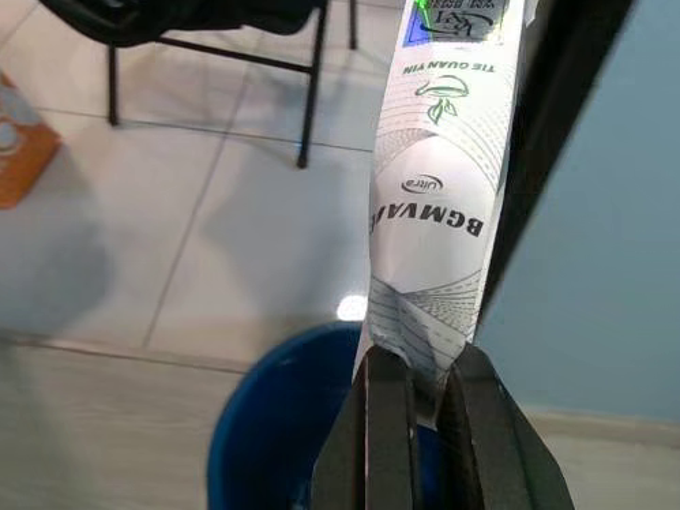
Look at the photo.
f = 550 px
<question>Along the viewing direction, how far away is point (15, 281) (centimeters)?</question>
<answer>94.6 cm</answer>
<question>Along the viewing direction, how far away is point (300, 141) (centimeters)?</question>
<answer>109.9 cm</answer>
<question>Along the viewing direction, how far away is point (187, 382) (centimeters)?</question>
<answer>86.2 cm</answer>
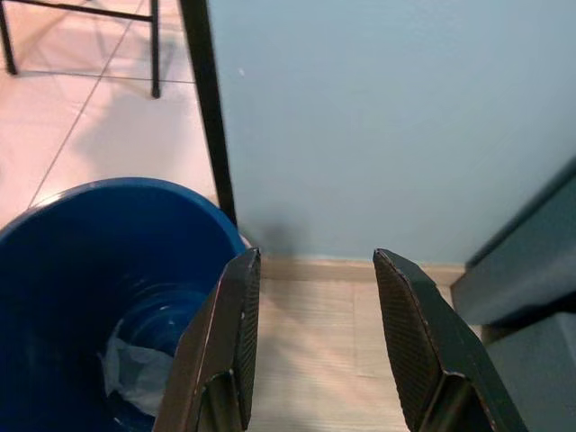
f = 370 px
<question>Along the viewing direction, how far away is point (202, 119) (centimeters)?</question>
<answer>41.0 cm</answer>
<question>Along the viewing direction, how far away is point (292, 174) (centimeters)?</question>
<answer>48.0 cm</answer>
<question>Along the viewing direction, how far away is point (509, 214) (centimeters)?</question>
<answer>53.2 cm</answer>
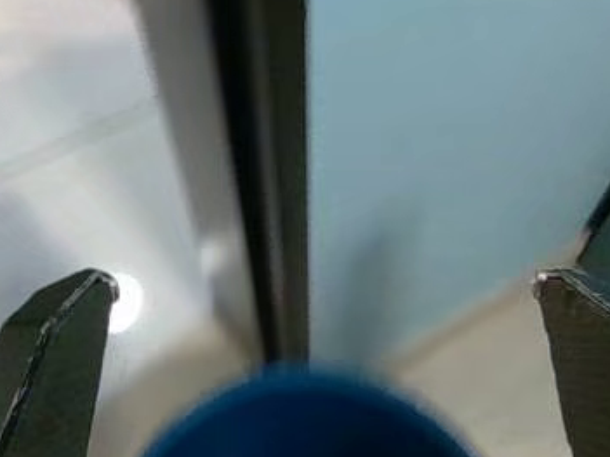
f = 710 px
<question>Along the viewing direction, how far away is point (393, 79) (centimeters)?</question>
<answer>41.7 cm</answer>
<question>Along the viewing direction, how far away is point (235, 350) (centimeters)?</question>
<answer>90.8 cm</answer>
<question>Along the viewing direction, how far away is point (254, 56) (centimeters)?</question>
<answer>35.6 cm</answer>
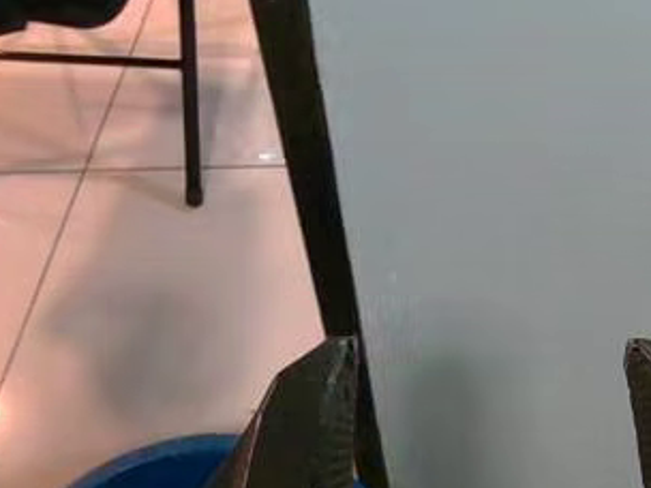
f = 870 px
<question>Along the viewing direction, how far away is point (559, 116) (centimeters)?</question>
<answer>40.0 cm</answer>
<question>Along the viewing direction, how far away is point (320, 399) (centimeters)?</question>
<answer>9.0 cm</answer>
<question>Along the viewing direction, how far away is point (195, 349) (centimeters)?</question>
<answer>103.3 cm</answer>
